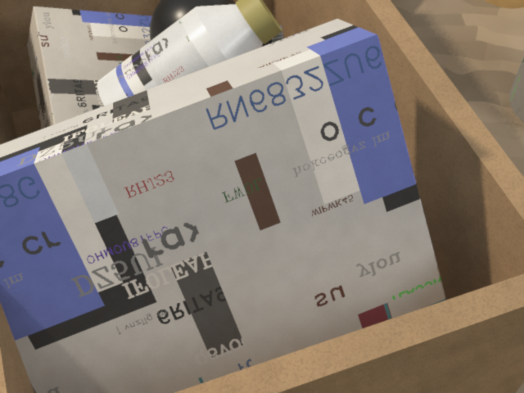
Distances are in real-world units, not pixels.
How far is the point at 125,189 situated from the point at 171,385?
10.3 centimetres

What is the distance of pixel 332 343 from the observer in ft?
0.929

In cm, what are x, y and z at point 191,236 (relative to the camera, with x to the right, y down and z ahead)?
(-3.1, 1.8, 31.5)

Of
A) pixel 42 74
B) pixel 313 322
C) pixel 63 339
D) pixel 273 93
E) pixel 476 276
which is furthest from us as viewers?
pixel 42 74

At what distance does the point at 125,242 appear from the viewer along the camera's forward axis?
0.310 meters

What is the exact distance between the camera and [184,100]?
0.304 metres

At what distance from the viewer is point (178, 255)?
31.7cm

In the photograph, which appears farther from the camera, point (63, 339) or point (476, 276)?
point (476, 276)

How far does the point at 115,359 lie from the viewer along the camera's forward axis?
330 mm

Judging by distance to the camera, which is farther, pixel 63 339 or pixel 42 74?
pixel 42 74

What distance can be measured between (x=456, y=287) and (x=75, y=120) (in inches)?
9.12

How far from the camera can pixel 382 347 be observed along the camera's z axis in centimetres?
28.2

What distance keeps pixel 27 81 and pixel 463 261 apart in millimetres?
377

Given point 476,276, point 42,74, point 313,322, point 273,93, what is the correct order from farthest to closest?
point 42,74 > point 476,276 > point 313,322 > point 273,93

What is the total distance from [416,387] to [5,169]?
0.209 m

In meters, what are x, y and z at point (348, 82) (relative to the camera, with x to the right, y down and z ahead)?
(0.037, -0.049, 0.304)

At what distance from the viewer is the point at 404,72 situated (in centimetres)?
39.5

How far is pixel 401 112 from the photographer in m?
0.412

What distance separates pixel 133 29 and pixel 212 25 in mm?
132

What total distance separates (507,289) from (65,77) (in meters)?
0.312

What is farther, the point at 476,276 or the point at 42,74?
the point at 42,74

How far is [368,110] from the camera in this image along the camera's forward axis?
310 millimetres

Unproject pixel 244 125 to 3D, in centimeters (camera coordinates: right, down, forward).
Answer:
(-0.8, -3.0, 30.2)
